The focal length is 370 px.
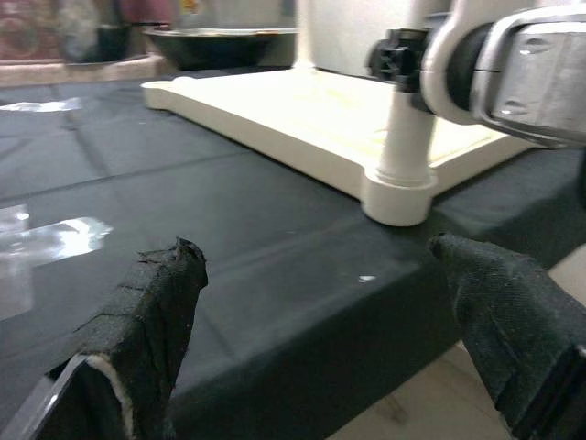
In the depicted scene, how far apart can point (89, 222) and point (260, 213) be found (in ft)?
0.47

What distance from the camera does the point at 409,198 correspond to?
0.29 meters

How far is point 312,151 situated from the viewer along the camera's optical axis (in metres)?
0.38

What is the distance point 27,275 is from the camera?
24.7cm

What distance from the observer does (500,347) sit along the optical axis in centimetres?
7.5

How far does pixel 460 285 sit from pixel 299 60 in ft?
1.95

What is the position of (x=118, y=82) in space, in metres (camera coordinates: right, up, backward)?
(-0.382, 0.296, -0.790)

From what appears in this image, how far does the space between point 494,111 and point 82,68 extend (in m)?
1.19

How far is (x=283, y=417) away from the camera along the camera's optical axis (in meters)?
0.21

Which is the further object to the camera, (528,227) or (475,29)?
(528,227)

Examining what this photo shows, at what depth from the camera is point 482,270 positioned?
0.08 metres

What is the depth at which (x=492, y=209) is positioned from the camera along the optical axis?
335 millimetres

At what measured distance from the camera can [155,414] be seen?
72 mm

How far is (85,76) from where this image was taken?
1068mm

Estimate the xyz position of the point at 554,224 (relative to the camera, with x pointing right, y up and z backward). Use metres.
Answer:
(0.255, -0.004, -0.366)

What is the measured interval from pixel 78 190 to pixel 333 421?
0.30 meters

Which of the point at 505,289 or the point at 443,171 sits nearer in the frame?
the point at 505,289

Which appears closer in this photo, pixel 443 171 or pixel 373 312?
pixel 373 312

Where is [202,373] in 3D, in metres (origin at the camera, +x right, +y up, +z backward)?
(-0.048, -0.078, -0.188)

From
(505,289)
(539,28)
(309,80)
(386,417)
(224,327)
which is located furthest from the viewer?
(386,417)

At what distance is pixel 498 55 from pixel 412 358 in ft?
0.69

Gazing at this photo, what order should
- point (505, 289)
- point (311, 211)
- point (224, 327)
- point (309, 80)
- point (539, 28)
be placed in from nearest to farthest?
1. point (505, 289)
2. point (539, 28)
3. point (224, 327)
4. point (311, 211)
5. point (309, 80)

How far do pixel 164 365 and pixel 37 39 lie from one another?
4.120 feet
